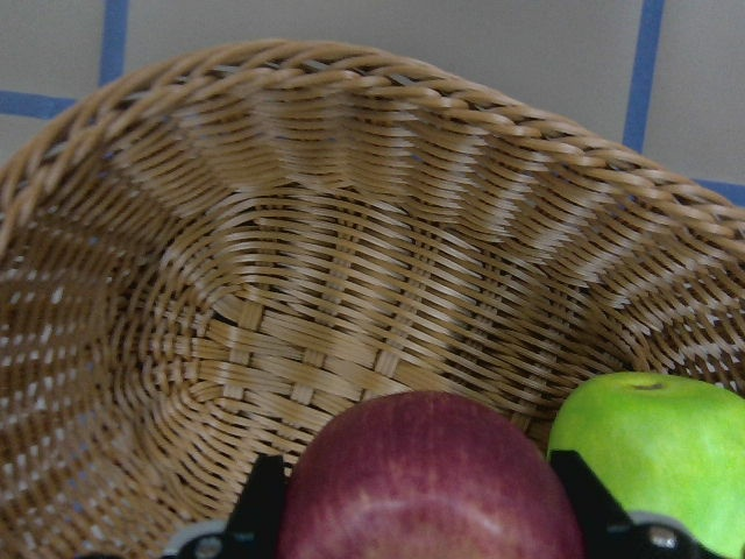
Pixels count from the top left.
Operator: Say the move that gets the fingers lined up with the apple located at (412, 474). In m, please.
Robot: 0.003 m left, then 0.019 m up.
Operator: Tell me how much farther the gripper must advance to line up with the basket located at (268, 235). In m, please.
Robot: About 0.072 m.
Operator: Please check if the fingers are aligned to the basket located at (268, 235) within 0.05 m. Yes or no?
Robot: No.
